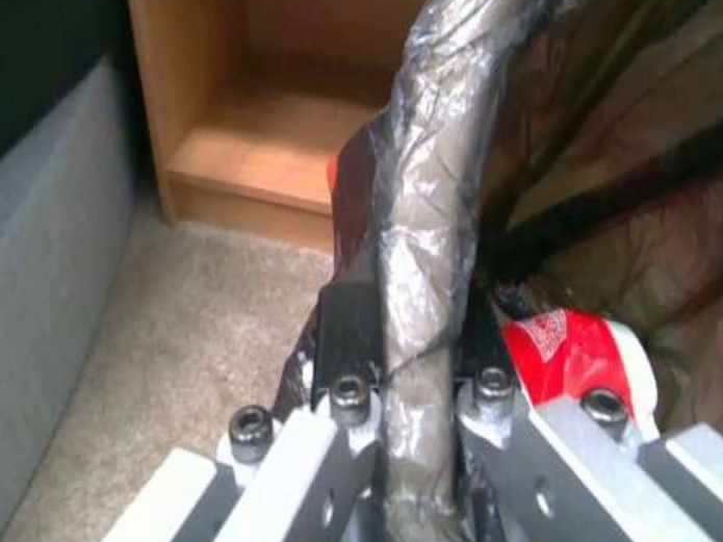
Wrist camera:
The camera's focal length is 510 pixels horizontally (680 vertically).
Query: Which is closer to where the photo was taken from, the surface at (x=362, y=36) or the surface at (x=273, y=341)? Format: JSON
Result: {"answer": "surface at (x=273, y=341)"}
Query: How far are the surface at (x=112, y=99) and the surface at (x=156, y=405) from each other (mm)? Format: JSON
Result: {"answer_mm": 251}
Query: What's the 3D distance the surface at (x=92, y=231) to the surface at (x=29, y=254) (mm)? Format: JSON
Result: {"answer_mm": 97}
Query: How far away from the viewer does the surface at (x=112, y=325) sit (mm)? Format: JSON
Result: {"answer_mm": 571}
Query: How long would a straight line from the surface at (x=112, y=325) to the surface at (x=362, y=36) be (mm)? Format: JSON
Result: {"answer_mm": 486}
Query: i need the depth for the surface at (x=92, y=231)
In mm, please. Format: JSON
Result: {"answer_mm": 513}
